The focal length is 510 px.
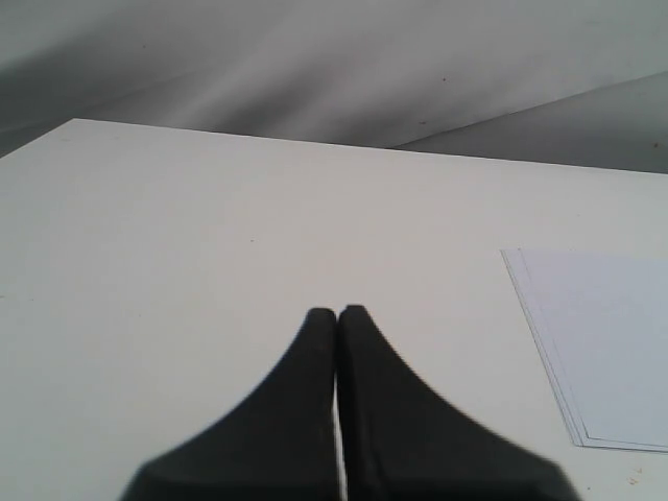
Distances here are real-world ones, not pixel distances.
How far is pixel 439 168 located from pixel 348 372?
23.13 inches

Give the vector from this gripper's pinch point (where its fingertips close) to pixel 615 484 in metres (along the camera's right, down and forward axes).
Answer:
(0.158, 0.113, 0.172)

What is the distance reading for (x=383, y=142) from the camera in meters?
0.820

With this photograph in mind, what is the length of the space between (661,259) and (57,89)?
839 millimetres

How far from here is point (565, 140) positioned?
2.573ft

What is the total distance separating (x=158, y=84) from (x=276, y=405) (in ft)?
2.636

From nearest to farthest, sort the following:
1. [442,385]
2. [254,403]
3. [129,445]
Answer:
[254,403] → [129,445] → [442,385]

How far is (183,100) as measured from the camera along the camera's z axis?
31.84 inches

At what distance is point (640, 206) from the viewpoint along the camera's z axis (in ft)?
1.907

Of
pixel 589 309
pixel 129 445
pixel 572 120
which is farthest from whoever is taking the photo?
pixel 572 120

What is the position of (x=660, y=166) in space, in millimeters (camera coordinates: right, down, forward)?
(497, -93, 788)

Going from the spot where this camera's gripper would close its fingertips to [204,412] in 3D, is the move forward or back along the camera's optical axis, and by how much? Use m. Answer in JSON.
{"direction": "forward", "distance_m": 0.206}

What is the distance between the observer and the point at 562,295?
1.432ft

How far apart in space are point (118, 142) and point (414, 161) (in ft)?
1.296

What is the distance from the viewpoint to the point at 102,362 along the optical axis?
358 mm

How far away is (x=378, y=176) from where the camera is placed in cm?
62.6

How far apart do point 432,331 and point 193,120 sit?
1.923 ft

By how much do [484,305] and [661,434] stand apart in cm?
14.4

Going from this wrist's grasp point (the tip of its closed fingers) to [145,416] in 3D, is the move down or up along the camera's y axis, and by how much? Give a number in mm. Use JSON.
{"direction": "down", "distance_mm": 86}

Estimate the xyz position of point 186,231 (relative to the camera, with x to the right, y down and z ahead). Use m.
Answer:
(-0.143, 0.004, 0.505)

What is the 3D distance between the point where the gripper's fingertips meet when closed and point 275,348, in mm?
264

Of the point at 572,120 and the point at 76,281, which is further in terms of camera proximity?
the point at 572,120

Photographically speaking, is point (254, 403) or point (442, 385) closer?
point (254, 403)

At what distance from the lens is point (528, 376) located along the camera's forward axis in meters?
0.359

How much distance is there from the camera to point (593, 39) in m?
0.687

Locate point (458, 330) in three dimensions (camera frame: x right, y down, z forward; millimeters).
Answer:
(97, 79, 397)

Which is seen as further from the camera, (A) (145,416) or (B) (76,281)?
(B) (76,281)
